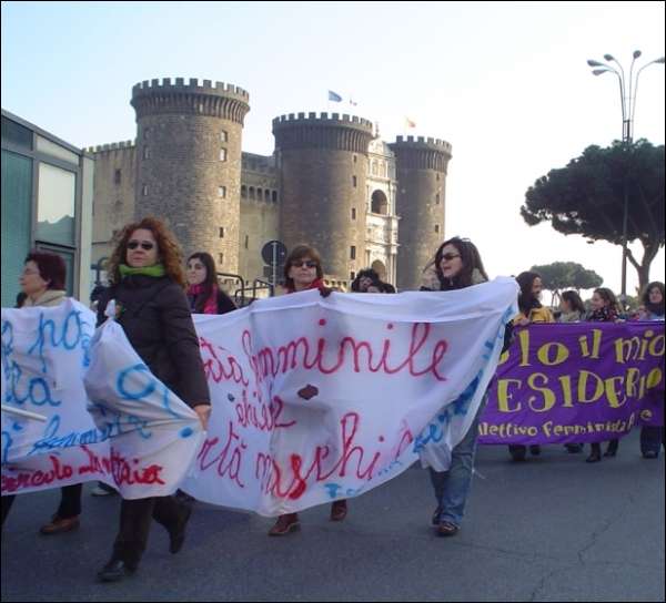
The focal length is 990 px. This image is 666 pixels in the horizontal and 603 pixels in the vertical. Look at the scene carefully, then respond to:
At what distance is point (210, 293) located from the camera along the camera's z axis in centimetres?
651

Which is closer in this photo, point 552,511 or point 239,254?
point 552,511

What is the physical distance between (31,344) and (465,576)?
261 cm

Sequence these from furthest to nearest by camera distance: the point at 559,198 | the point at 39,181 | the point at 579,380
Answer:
the point at 559,198
the point at 39,181
the point at 579,380

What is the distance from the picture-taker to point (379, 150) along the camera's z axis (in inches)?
2940

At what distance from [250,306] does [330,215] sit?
198 feet

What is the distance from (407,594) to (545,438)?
13.4 ft

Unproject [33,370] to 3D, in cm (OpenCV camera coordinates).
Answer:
(-157, 36, 522)

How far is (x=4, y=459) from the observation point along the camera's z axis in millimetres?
4734

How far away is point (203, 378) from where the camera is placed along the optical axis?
4371mm

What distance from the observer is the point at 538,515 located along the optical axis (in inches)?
200

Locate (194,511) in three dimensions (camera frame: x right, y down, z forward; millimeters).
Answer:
(-785, 1195, 5652)

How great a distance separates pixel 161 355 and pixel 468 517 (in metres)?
1.92

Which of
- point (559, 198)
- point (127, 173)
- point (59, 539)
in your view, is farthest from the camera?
point (127, 173)

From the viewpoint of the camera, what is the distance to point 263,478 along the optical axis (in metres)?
5.15

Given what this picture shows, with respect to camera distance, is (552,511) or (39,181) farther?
(39,181)

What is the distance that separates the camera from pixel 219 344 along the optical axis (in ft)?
19.4

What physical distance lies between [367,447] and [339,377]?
0.40 m

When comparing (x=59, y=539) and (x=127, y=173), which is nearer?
(x=59, y=539)

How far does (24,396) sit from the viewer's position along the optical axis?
17.0 feet

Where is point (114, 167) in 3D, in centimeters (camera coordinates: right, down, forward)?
(-1409, -864, 6425)

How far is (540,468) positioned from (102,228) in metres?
60.2

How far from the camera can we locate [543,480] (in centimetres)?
655
